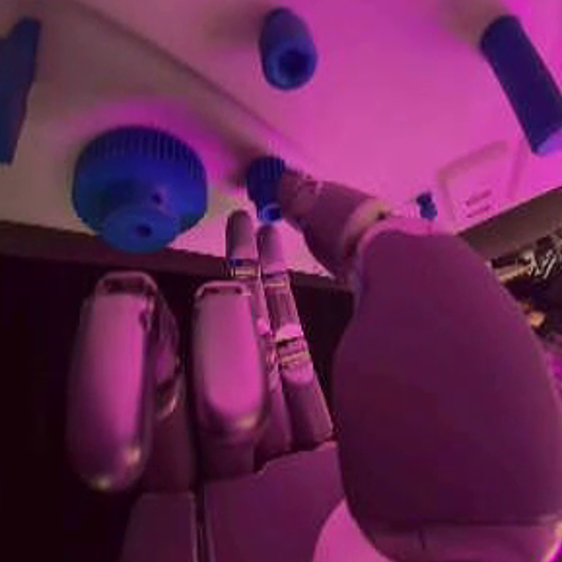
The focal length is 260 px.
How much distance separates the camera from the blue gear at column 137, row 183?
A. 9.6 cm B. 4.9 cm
A
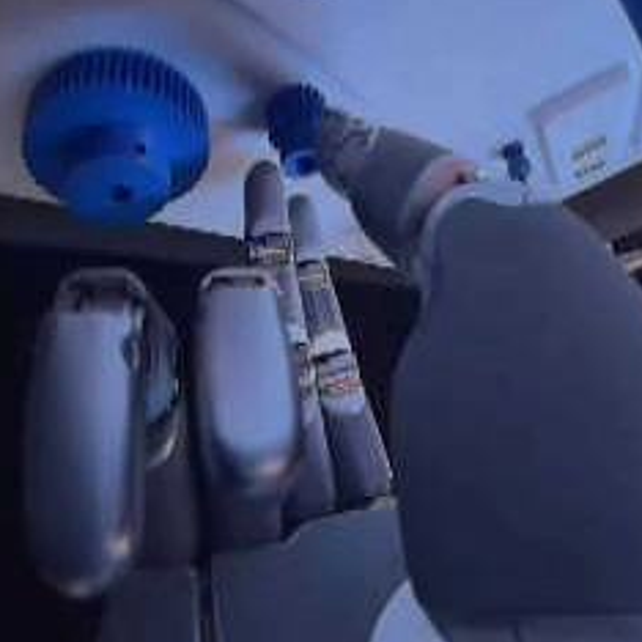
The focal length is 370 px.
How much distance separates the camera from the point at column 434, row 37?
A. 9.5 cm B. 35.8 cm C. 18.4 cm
A
